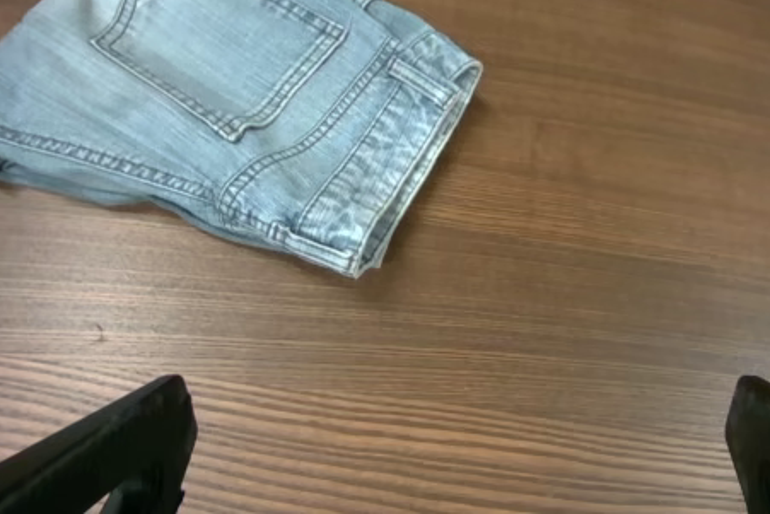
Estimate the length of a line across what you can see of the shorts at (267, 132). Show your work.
True size: about 25.9 cm
Endpoints: (33, 8), (407, 206)
Apparent size = sqrt((407 - 33)^2 + (206 - 8)^2) = 423 px
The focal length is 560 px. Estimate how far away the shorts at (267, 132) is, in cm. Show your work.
Distance = focal length * true size / apparent size = 560 * 25.9 / 423 = 34.3 cm
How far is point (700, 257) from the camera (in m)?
0.425
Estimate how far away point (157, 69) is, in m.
0.342
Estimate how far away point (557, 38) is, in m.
0.478
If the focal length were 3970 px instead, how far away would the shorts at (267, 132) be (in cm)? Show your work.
Distance = focal length * true size / apparent size = 3970 * 25.9 / 423 = 243.1 cm
